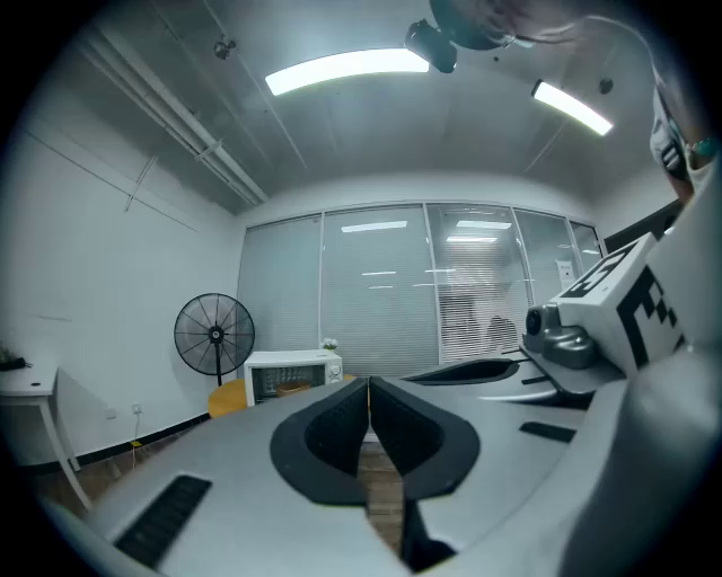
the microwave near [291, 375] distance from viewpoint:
0.84 m
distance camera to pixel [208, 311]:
1.25 m
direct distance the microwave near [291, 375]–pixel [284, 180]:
2.36 m
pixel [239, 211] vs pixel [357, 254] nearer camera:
pixel [357, 254]
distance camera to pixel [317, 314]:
1.58 m
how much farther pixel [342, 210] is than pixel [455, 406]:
1.67 m
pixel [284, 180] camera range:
1.96 m
